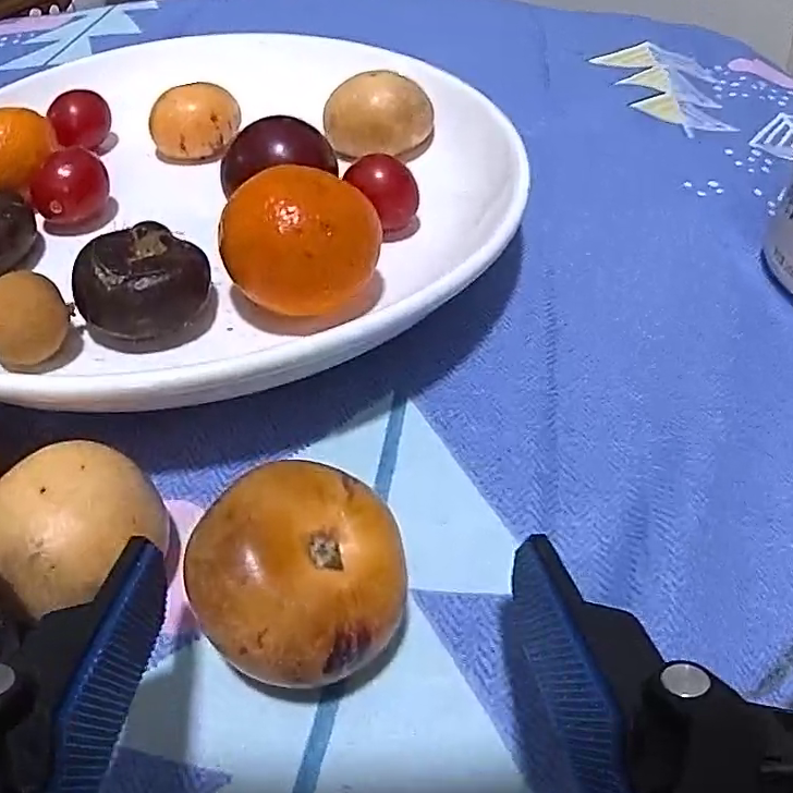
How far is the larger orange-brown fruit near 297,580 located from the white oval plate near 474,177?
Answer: 0.177 m
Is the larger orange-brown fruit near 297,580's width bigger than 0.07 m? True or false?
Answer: false
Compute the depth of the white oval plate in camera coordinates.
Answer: 0.240 m
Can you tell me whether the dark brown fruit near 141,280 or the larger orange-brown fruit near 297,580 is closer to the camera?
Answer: the larger orange-brown fruit
